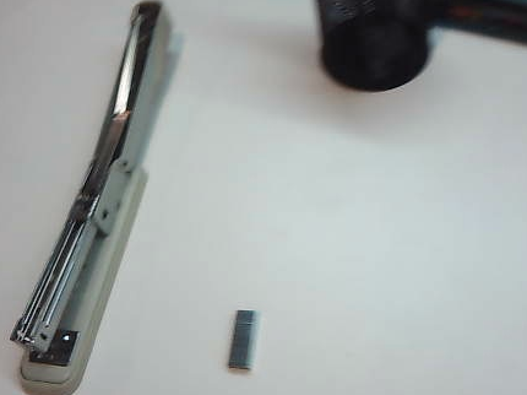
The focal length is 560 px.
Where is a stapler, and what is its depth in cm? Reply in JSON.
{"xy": [55, 329], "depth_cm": 32.0}
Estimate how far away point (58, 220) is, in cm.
39.2
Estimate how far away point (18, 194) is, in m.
0.412
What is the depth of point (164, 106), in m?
0.433
